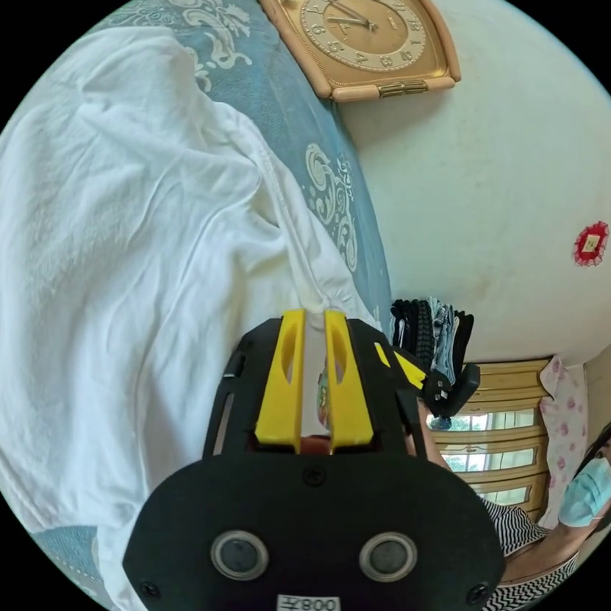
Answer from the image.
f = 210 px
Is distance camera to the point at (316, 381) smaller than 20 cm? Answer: No
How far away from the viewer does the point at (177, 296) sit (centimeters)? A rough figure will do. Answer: Approximately 10 cm.
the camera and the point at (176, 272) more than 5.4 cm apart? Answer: Yes
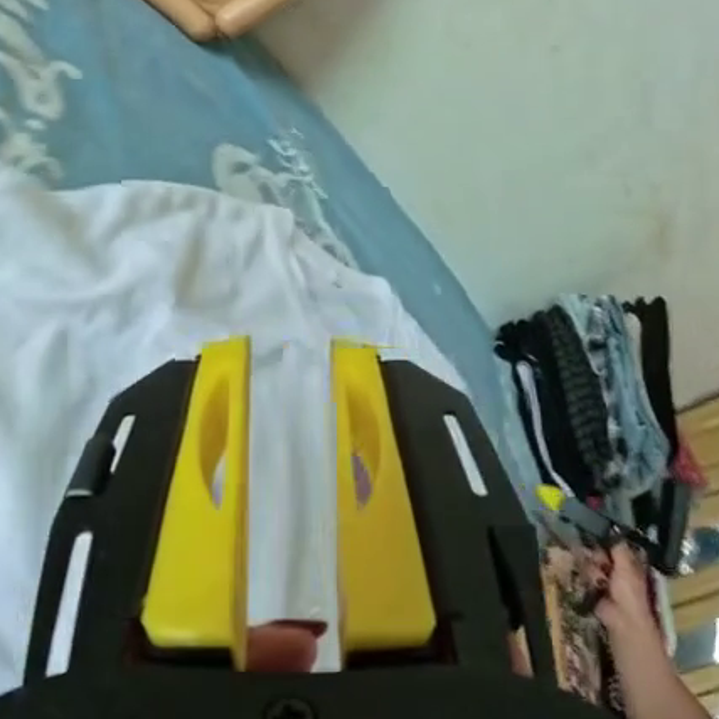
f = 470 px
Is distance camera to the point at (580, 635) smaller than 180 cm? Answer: Yes
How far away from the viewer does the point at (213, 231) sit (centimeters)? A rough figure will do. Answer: Approximately 34 cm.
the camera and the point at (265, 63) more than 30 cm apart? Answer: Yes
